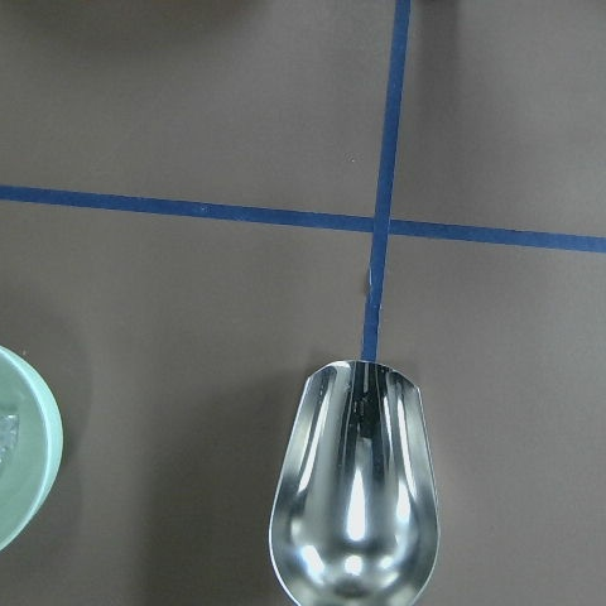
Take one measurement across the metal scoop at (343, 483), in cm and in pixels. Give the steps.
True size ≈ 9.5 cm
Opposite edges: (278, 483), (433, 483)
Size in the image = 433 − 278 = 155 px
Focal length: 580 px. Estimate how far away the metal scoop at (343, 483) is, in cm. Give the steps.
Depth = focal length × true size / size in the image = 580 × 9.5 / 155 = 35.5 cm
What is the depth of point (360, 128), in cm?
38.9
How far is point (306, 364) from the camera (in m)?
0.381
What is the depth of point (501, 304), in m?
0.380
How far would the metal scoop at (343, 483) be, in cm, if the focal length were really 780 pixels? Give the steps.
Depth = focal length × true size / size in the image = 780 × 9.5 / 155 = 47.8 cm
